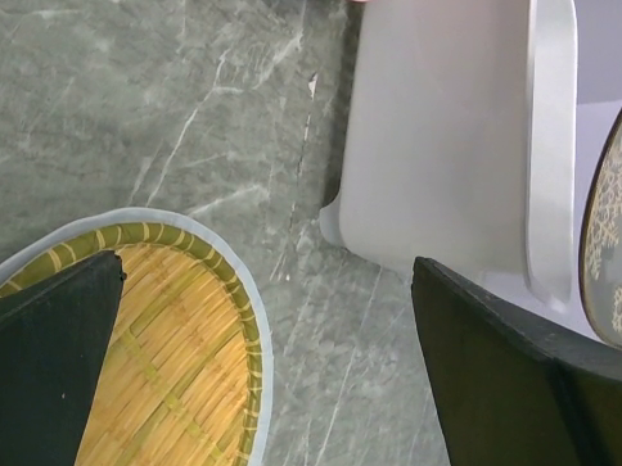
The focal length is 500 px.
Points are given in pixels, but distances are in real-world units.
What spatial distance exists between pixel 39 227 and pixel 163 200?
2.99 inches

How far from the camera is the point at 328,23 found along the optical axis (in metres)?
0.437

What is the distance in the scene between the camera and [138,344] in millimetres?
225

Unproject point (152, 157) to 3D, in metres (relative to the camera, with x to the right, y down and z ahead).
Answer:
(-0.090, -0.043, 0.279)

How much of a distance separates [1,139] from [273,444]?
28.8cm

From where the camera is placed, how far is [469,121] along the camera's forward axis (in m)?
0.357

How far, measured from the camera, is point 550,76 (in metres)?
0.584

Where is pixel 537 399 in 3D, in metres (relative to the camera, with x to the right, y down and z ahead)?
(0.034, 0.025, 0.077)

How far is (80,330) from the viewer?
0.387 ft

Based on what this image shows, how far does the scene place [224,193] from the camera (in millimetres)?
331

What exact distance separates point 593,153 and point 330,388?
2.331ft

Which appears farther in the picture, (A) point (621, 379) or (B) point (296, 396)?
(B) point (296, 396)

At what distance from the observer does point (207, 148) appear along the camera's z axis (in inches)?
12.45

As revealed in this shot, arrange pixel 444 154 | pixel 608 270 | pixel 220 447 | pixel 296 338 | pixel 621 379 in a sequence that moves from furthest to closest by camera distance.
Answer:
pixel 296 338, pixel 444 154, pixel 608 270, pixel 220 447, pixel 621 379

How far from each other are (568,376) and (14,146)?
0.227 metres

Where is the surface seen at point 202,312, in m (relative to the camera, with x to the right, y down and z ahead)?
(-0.055, 0.040, 0.253)

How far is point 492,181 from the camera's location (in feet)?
1.110

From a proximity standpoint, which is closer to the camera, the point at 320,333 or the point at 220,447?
the point at 220,447

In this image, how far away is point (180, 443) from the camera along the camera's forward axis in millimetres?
250

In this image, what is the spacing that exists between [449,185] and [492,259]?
6.0cm

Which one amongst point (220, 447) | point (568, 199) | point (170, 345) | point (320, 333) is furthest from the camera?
point (568, 199)

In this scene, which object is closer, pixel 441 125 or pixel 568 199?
pixel 441 125

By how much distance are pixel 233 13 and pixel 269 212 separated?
14.2 cm
